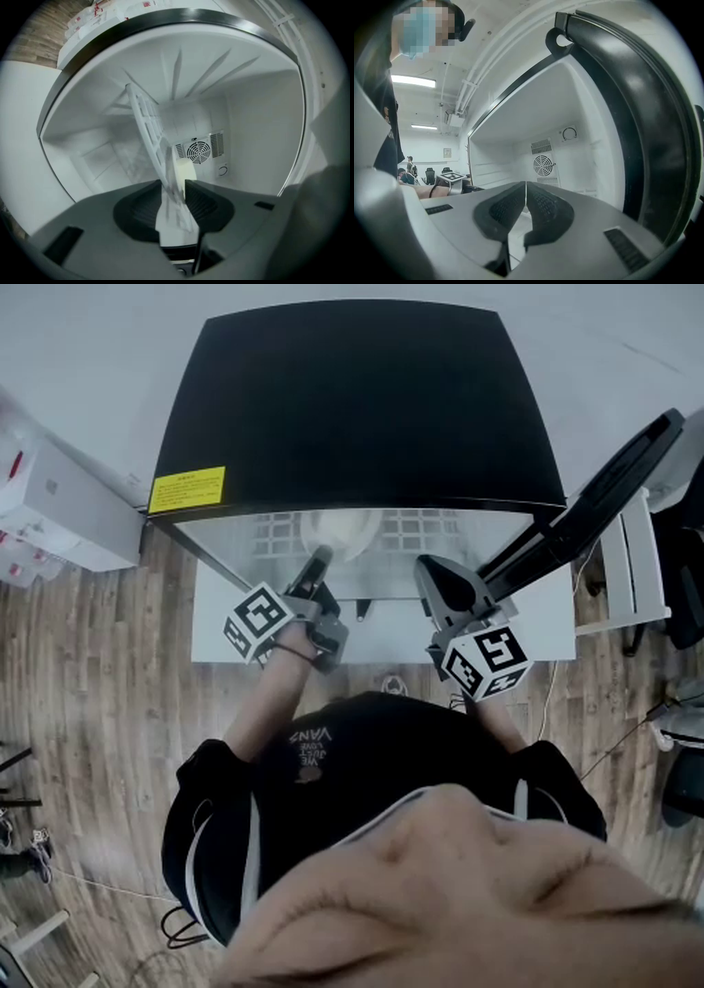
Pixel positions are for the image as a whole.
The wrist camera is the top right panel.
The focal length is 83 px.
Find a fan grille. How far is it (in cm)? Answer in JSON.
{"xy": [544, 164], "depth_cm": 30.2}
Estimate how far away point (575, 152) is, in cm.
24.3
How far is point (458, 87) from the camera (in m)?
1.696
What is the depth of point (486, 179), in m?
0.292
